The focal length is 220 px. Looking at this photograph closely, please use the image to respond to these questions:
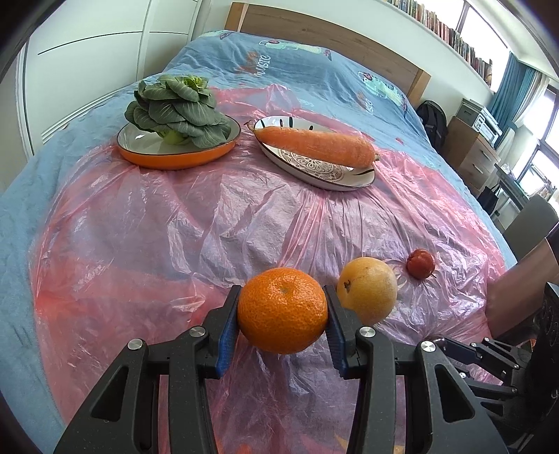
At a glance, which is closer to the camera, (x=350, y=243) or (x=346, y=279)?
(x=346, y=279)

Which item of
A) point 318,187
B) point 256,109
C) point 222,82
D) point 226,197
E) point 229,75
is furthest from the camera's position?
point 229,75

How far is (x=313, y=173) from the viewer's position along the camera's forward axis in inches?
10.68

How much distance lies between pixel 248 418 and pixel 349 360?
2.79 inches

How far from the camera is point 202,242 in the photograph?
0.15 meters

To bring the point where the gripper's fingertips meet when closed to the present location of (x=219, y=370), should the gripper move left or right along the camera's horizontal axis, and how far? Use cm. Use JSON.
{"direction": "left", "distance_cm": 2.2}

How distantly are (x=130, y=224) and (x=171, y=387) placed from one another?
0.14 metres

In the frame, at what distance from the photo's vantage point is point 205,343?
73 mm

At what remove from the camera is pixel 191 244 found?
0.14 m

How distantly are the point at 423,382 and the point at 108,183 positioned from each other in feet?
0.85

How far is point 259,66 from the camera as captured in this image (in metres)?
0.70

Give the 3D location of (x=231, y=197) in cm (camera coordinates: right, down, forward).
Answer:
(-4.4, -3.4, 18.4)

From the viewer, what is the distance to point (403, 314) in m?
0.16

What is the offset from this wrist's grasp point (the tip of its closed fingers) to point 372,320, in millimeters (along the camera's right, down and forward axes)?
(67, 26, 5)

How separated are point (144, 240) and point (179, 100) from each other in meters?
0.17

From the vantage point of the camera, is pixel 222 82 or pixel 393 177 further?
pixel 222 82

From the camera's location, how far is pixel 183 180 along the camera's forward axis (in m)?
0.19

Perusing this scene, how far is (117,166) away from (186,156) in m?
0.08

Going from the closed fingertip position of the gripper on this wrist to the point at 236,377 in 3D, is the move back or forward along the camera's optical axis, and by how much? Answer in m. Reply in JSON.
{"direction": "back", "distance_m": 0.032}

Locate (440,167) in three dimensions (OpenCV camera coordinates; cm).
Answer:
(66.2, -28.5, 67.3)

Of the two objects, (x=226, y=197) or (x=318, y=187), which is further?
(x=318, y=187)

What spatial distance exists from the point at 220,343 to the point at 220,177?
0.554 feet

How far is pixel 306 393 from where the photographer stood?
104mm

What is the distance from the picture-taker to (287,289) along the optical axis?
93 millimetres

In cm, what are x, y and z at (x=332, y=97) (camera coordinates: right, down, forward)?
(21.0, -56.6, 72.9)

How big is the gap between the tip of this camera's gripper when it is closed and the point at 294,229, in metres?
0.07

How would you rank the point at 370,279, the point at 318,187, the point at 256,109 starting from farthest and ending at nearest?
the point at 256,109 > the point at 318,187 > the point at 370,279
